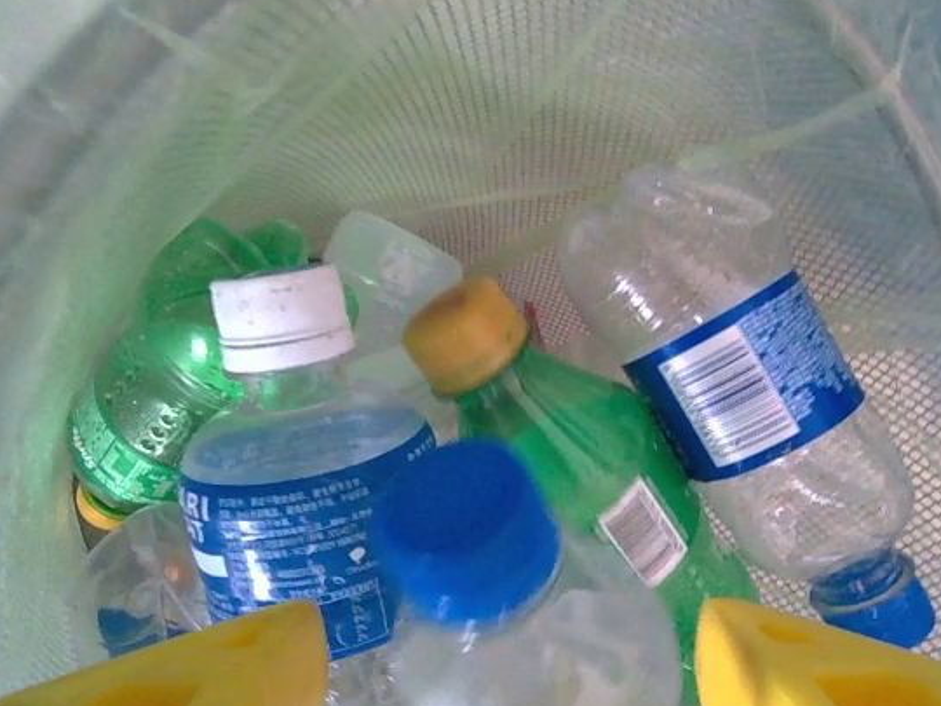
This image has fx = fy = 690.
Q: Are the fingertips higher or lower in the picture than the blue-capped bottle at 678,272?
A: Lower
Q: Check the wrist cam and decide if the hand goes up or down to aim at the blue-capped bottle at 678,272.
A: Up
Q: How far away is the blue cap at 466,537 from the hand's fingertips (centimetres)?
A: 2.7 centimetres
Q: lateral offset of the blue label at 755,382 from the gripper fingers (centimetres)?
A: Right: 6.5 centimetres
